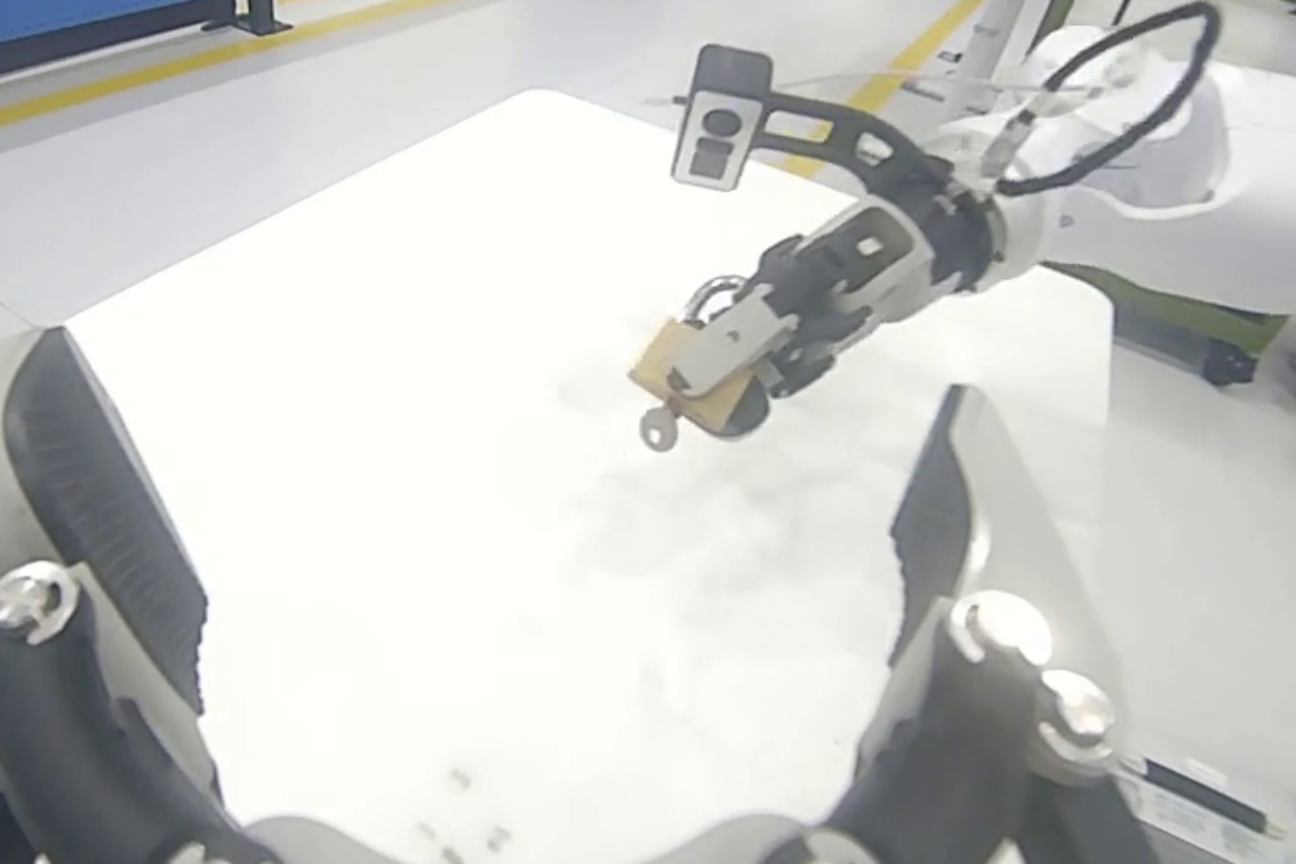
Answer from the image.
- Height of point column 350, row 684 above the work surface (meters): 0.000
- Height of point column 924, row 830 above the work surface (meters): 0.269
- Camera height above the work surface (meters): 0.334
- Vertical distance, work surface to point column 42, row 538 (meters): 0.265
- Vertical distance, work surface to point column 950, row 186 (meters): 0.194
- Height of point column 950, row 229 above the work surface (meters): 0.180
